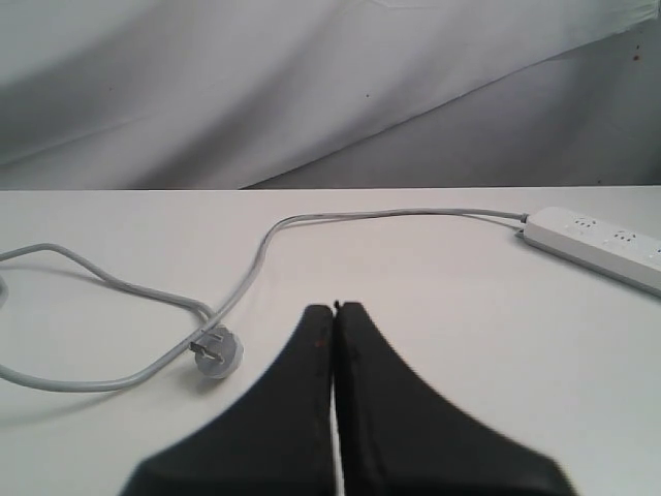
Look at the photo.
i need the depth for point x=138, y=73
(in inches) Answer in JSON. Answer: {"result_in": 36.1}
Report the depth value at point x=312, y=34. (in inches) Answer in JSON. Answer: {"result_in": 36.7}
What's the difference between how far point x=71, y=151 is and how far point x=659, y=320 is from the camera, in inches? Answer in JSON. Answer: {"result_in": 19.4}
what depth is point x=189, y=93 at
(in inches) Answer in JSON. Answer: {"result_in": 37.1}
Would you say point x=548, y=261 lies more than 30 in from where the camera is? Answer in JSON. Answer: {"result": false}
